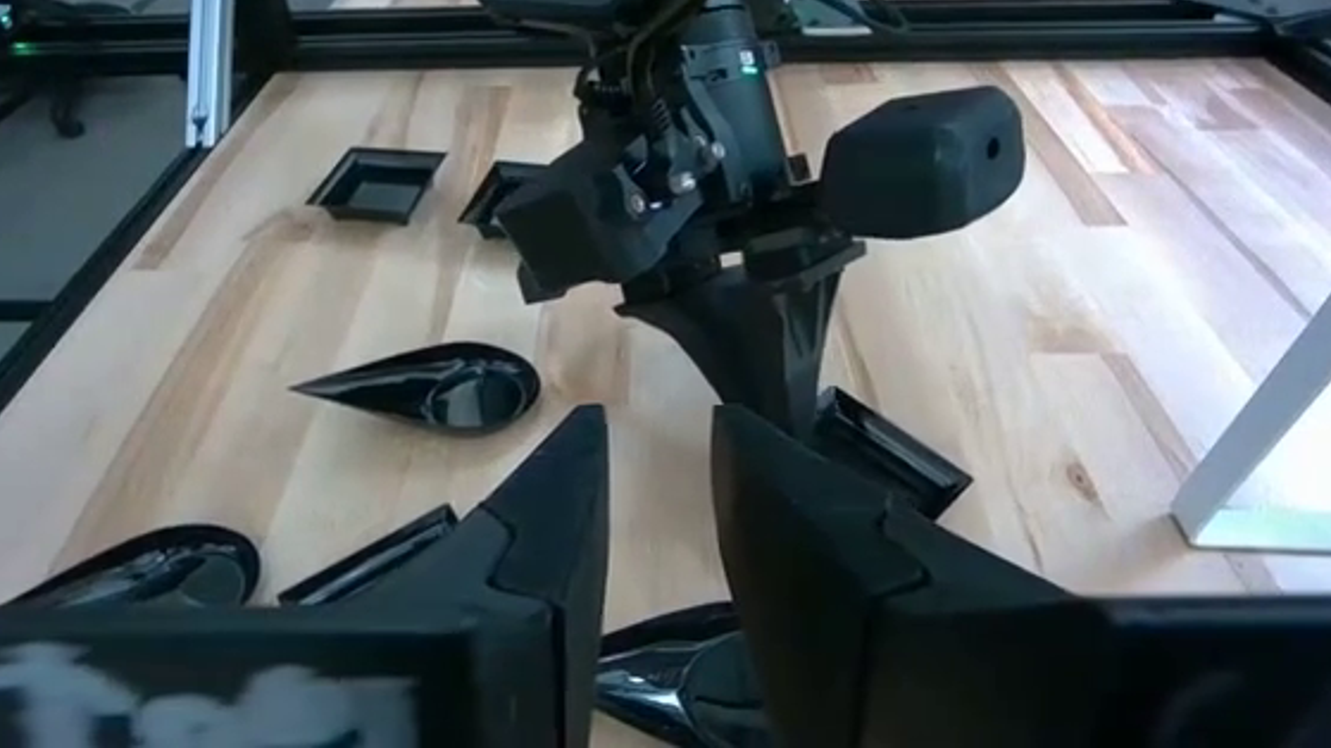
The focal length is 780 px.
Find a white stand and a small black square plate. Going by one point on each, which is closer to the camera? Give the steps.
White stand: at (1217, 525), depth ≈ 27.3 cm
Small black square plate: at (372, 189), depth ≈ 45.1 cm
Comparison: 27.3 < 45.1
Closer to the camera: white stand
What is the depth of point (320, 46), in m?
0.578
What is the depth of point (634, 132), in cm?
22.4
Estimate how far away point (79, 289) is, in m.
0.397
